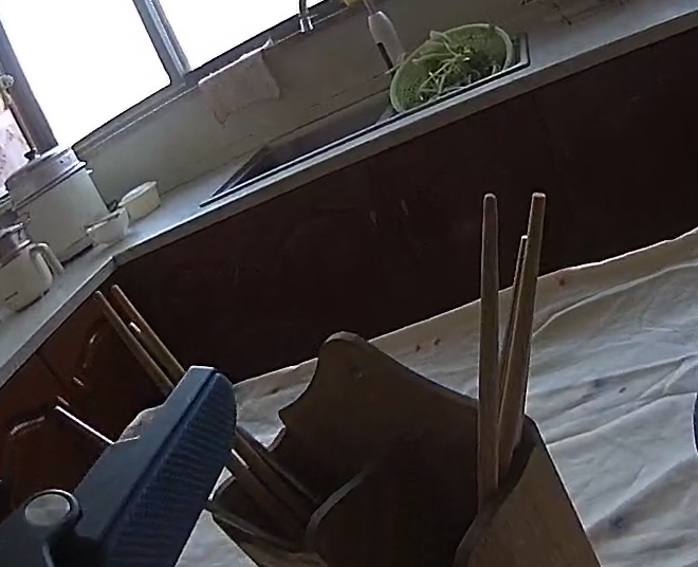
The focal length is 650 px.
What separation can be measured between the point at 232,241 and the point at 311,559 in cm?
123.3

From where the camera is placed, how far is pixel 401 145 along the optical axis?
1.249 metres

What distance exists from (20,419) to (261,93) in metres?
1.124

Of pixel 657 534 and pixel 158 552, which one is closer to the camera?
pixel 158 552

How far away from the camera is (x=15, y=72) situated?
2197 mm

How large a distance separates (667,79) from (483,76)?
419mm

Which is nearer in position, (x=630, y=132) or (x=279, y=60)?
(x=630, y=132)

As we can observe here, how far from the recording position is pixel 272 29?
1920mm

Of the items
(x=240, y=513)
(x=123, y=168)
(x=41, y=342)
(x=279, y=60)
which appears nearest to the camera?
(x=240, y=513)

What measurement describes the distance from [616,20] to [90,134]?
1.776m

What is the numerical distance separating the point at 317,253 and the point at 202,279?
30.8 cm

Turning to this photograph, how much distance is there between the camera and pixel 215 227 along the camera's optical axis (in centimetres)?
144.5

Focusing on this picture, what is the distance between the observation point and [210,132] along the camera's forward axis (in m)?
1.942

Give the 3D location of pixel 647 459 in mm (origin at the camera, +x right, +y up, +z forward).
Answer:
(173, -110, 352)

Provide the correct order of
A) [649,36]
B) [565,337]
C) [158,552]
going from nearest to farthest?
[158,552] → [565,337] → [649,36]

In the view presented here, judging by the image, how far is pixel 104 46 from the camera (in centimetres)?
210.7

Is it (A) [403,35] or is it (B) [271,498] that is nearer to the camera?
(B) [271,498]

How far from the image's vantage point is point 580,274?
20.44 inches

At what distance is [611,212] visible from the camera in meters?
1.215

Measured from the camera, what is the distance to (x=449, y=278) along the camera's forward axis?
1.376 meters

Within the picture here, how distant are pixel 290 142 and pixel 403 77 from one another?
413mm

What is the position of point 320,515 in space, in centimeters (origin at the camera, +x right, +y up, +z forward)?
(-1.4, -9.4, 25.3)

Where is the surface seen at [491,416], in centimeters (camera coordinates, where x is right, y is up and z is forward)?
(4.8, -4.6, 21.8)
